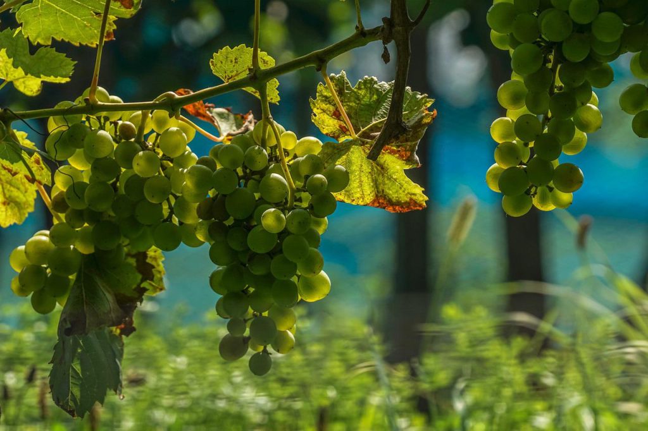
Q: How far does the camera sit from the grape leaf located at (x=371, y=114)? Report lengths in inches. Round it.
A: ~28 inches
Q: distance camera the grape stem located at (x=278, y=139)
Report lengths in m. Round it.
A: ~0.66 metres
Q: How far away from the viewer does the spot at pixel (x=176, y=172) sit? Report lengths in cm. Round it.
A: ~69 centimetres
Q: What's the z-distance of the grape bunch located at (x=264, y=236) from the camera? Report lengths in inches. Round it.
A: ~25 inches
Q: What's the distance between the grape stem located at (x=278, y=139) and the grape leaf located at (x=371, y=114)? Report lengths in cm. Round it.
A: ~9 centimetres
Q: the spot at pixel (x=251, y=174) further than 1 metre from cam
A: no
